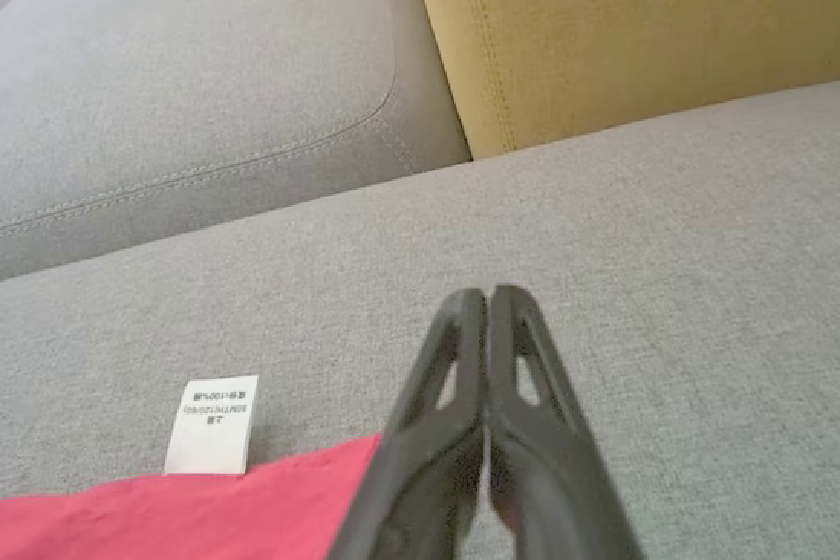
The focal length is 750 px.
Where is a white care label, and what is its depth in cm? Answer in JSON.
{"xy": [216, 400], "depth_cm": 24.4}
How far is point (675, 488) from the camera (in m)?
0.205
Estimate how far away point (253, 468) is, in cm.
23.3
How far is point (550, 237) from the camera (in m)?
0.310
